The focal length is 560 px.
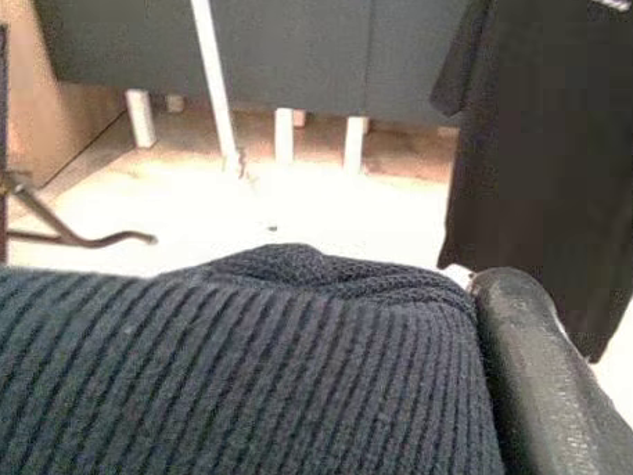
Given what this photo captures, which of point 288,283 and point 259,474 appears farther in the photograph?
point 288,283

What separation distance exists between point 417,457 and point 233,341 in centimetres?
2.3

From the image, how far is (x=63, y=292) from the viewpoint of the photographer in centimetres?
6.4

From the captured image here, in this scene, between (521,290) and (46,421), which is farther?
(521,290)

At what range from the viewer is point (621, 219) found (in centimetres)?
76.5

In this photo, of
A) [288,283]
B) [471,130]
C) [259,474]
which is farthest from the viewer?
[471,130]

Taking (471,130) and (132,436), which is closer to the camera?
(132,436)

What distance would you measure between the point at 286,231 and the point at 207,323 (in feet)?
4.218

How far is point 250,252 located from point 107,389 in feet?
0.096

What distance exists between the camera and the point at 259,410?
0.057 m

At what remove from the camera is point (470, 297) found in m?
0.078

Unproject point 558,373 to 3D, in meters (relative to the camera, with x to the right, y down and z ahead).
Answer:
(0.029, 0.016, 0.064)

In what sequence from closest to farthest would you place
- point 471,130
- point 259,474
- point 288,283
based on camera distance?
point 259,474
point 288,283
point 471,130

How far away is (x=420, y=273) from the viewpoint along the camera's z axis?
0.077 meters

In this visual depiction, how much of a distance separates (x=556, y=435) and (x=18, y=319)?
6.0cm

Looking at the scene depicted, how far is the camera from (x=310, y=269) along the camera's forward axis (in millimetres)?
79

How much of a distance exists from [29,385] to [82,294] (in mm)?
11

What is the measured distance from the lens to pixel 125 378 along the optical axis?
0.058 metres

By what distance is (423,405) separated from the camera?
0.194 feet

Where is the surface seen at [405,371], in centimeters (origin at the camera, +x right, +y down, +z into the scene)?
(1.0, 1.5, 6.1)

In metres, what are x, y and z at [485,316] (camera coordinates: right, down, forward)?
(0.024, 0.011, 0.077)

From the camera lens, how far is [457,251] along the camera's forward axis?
1.079m
